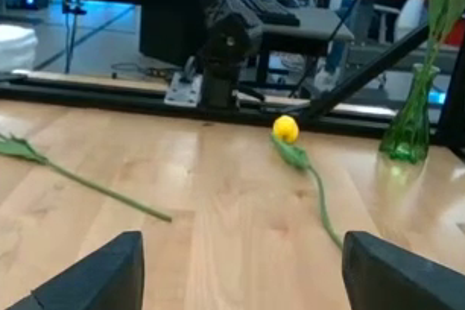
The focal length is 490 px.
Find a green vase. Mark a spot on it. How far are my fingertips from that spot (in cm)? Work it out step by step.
Where the fingertips would meet: at (245, 263), depth ≈ 11.0 cm
Green vase: at (403, 146), depth ≈ 69.5 cm
Ahead = object depth − fingertip depth = 69.5 − 11.0 = 58.5 cm
Right of the fingertips ≈ 27.8 cm
Down from the fingertips ≈ -6.2 cm
Straight-line distance = √(ahead² + right² + down²) = √(58.5² + 27.8² + (-6.2)²) = 65.1 cm
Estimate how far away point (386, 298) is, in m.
0.088
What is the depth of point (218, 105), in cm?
77.4
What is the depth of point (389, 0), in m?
2.511
